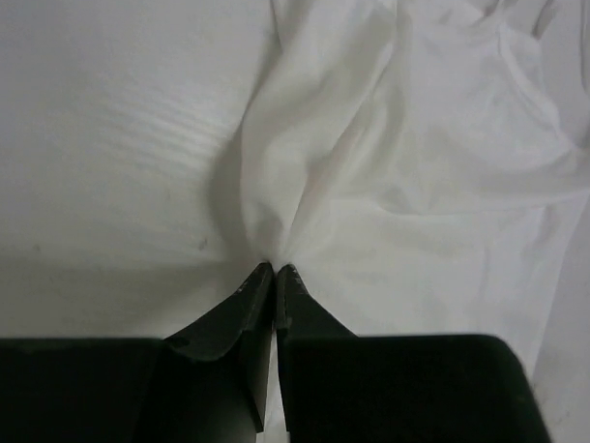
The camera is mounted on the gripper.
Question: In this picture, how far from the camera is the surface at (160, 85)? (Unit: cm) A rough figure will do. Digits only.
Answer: 13

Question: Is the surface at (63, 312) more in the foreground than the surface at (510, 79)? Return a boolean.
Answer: True

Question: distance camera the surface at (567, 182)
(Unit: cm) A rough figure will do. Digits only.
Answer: 28

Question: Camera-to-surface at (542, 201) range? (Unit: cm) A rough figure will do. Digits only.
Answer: 26

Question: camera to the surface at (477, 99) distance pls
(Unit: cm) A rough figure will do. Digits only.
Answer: 22

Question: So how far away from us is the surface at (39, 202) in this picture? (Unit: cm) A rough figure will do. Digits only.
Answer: 12

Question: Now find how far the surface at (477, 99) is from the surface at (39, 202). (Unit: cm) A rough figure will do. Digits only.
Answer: 22

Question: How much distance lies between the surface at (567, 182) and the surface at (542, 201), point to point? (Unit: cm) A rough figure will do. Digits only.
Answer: 3

